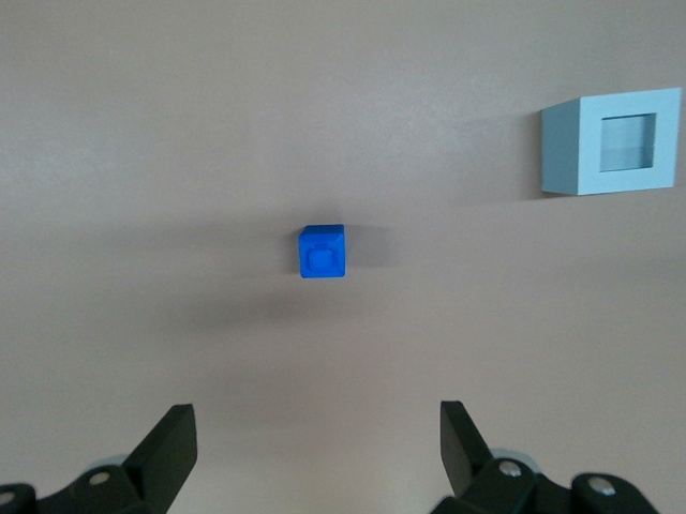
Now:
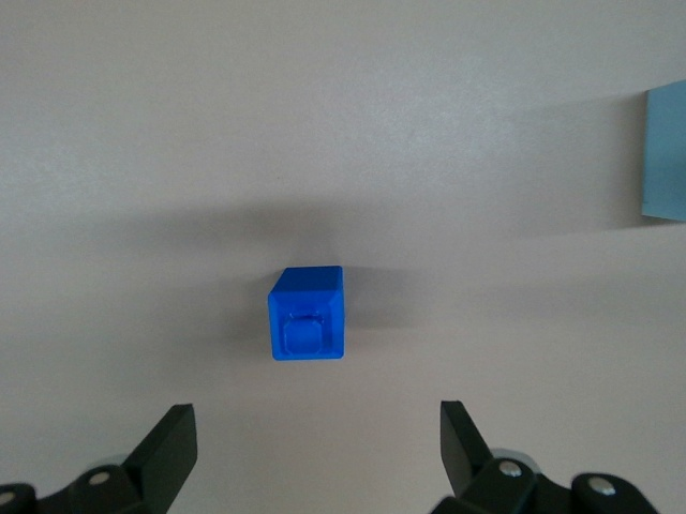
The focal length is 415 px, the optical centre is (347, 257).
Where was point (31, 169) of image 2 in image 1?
[139, 159]
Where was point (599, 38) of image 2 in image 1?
[509, 76]
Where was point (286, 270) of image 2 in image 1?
[307, 226]
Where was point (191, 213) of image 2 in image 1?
[244, 188]
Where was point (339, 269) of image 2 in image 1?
[342, 225]
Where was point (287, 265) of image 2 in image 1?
[307, 223]
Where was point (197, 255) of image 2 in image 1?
[247, 217]
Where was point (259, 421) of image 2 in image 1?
[286, 333]
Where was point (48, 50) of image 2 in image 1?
[155, 82]
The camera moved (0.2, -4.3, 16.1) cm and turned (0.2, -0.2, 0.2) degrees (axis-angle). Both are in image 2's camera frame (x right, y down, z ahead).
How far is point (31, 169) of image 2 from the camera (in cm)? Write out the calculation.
Same point in image 1: (139, 159)
Lens distortion: small
With the camera's turn undone = (139, 159) rotated by (-0.2, 0.2, -0.2) degrees = (141, 161)
Shift in x = 141 − 31 = 110 px
Pixels from centre = 141 − 347 = -206 px
Depth = (focal length × move right − pixels from centre × move ahead) / shift = (415 × 0.2 − (-206) × 16.1) / 110 = (83 − (-3316.6)) / 110 = 3399.6 / 110 = 30.9 cm
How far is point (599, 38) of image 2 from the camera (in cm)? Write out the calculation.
Same point in image 1: (509, 76)
Lens distortion: small
With the camera's turn undone = (509, 76) rotated by (-0.2, 0.2, -0.2) degrees = (510, 77)
Shift in x = 510 − 599 = -89 px
Pixels from centre = 510 − 347 = 163 px
Depth = (focal length × move right − pixels from centre × move ahead) / shift = (415 × 0.2 − 163 × 16.1) / (-89) = (83 − 2624.3) / (-89) = -2541.3 / (-89) = 28.6 cm
